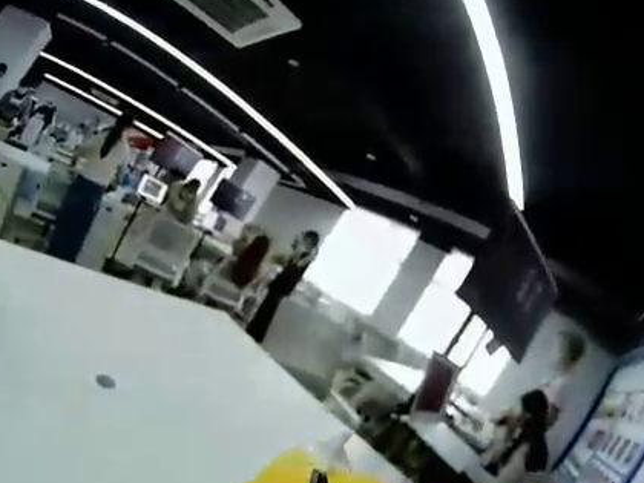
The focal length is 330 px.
In the real scene, the point at column 151, row 305 and the point at column 561, row 154 are separated by 9.1 feet, point to point.
Between the point at column 391, row 235 and the point at column 448, row 462, the one that comes first in depth is the point at column 448, row 462.
Depth comparison of the point at column 561, row 154 and the point at column 460, row 151: the farther is the point at column 460, row 151.
Behind the point at column 151, row 305, at a greater camera distance, sits the point at column 574, row 325, by 7.9 feet.
